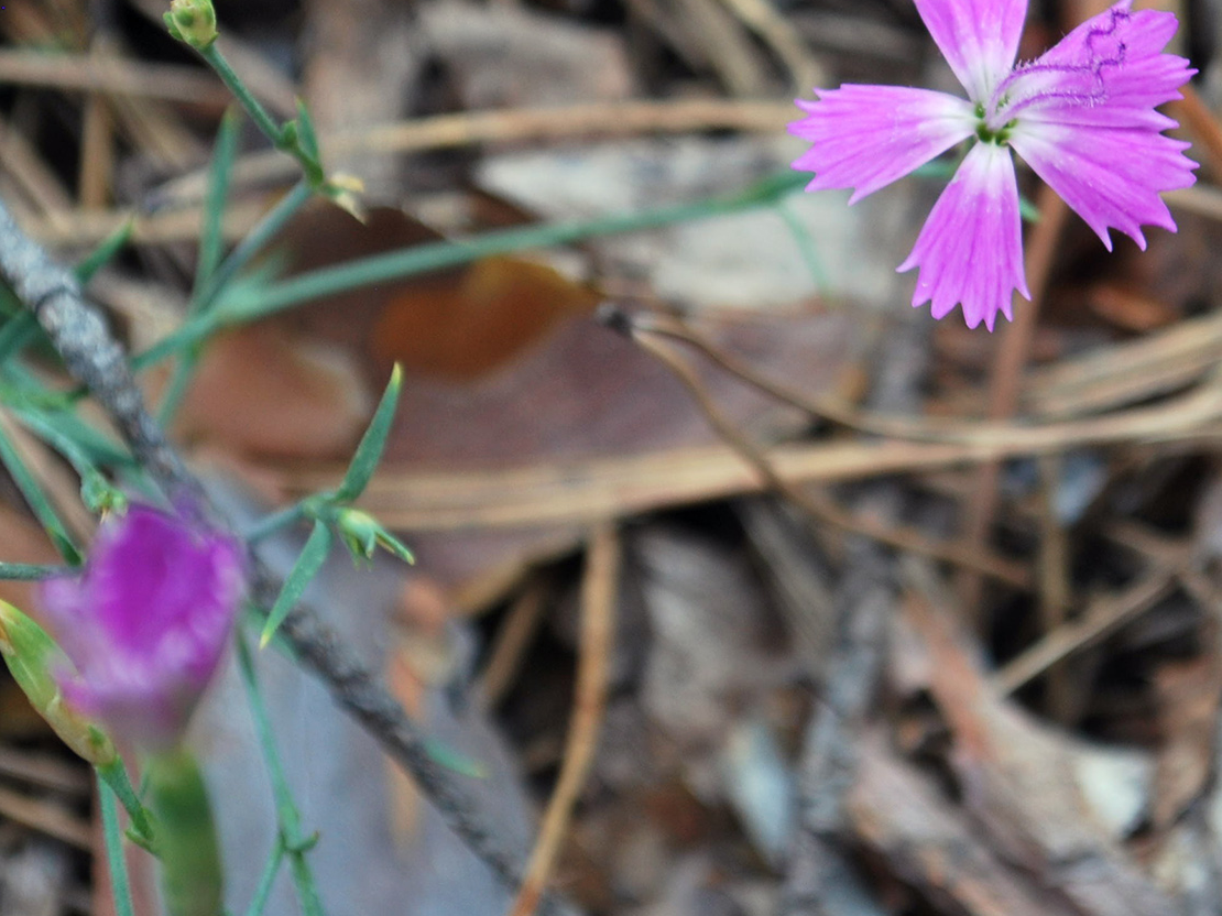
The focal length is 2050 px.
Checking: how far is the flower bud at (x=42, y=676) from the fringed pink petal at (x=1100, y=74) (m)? approx 0.065 metres
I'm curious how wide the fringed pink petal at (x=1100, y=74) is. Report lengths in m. Probably around 0.006 metres.
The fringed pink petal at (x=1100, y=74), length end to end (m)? About 0.011 metres, I think.
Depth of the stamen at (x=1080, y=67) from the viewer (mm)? It's roughly 113 millimetres from the lens.
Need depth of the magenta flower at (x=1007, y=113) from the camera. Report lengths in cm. 11.8 centimetres from the camera.
